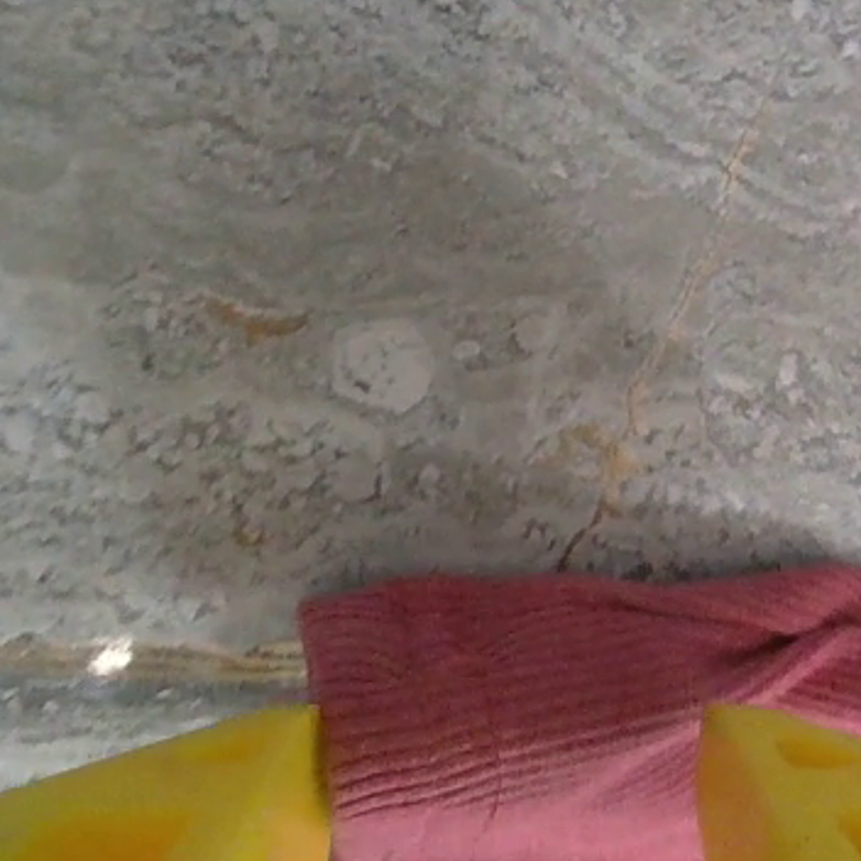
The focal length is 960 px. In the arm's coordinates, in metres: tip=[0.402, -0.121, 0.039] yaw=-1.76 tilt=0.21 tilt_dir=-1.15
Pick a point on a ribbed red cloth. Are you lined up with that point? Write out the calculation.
Ribbed red cloth: pixel (514, 720)
Where the gripper would land: (501, 708)
Gap right in the picture ≈ 0.001 m
Gap up in the picture ≈ -0.002 m
Picture right, in the arm's axes = (cos(yaw), sin(yaw)) = (cos(-1.76), sin(-1.76)) = (-0.188, -0.982)
Picture up, in the arm's axes = (-sin(yaw), cos(yaw)) = (0.982, -0.188)
Move = gap right * picture right + gap up * picture up = 0.001 * (-0.188, -0.982) + (-0.002) * (0.982, -0.188) = (-0.002, -0.001) m
Target = tip + move = (0.402, -0.121) + (-0.002, -0.001) = (0.400, -0.122) m
Length of the move = sqrt((-0.002)^2 + (-0.001)^2) = 0.002 m
Lined up (within 0.02 m)? 0.002 < 0.02, so yes
